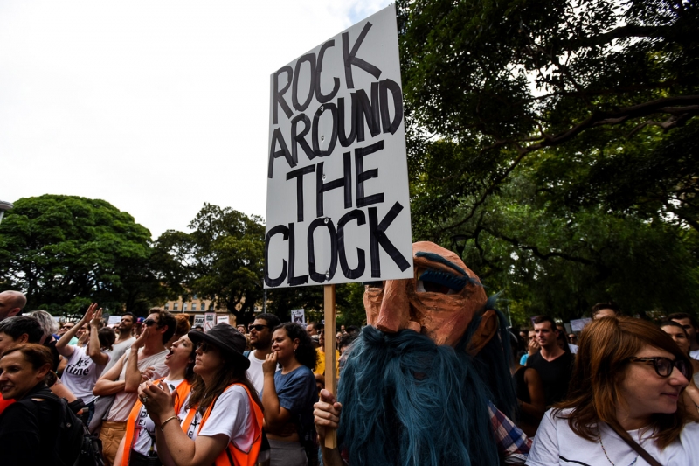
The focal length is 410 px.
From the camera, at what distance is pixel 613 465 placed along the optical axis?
145cm

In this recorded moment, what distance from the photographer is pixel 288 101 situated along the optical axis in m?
2.32

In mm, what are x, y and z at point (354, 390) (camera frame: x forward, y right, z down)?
(1775, 21, 678)

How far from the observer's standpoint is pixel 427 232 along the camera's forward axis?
944cm

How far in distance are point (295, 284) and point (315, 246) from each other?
0.74 ft

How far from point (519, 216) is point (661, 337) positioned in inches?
506

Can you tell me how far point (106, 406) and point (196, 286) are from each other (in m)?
26.3

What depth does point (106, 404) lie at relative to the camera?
3.69 metres

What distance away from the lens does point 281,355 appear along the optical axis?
338 cm

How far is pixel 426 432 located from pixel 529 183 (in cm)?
1420

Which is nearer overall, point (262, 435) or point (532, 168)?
point (262, 435)

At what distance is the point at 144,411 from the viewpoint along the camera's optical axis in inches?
113

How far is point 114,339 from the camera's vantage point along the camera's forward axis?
565cm

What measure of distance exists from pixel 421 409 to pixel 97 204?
36969 millimetres

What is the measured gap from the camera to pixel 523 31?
19.2ft

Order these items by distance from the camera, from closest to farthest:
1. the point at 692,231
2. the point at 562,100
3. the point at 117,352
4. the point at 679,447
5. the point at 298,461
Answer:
the point at 679,447 → the point at 298,461 → the point at 117,352 → the point at 562,100 → the point at 692,231

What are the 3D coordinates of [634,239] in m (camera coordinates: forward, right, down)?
(11.52, 7.98, 0.20)

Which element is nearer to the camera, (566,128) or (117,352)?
(117,352)

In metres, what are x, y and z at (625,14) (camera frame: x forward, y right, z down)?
(5.80, 3.88, -3.08)

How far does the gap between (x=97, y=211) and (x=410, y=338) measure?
116 feet

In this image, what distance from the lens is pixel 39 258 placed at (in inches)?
1059

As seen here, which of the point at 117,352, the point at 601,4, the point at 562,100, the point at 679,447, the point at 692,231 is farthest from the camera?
the point at 692,231
